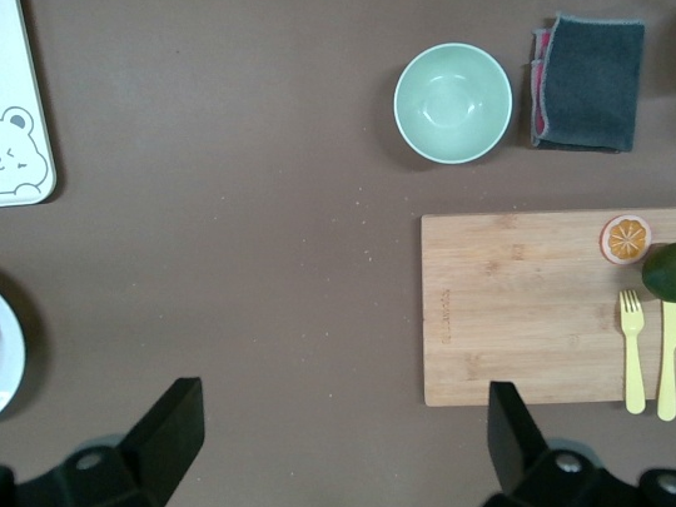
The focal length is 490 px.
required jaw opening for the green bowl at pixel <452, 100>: 12.0 cm.
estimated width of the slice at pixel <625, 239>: 5.6 cm.
